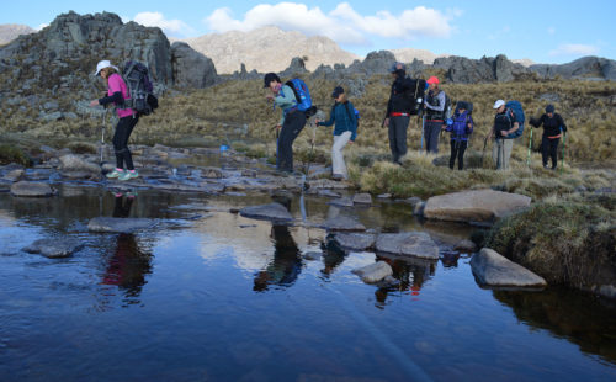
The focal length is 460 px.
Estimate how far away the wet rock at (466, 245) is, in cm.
623.8
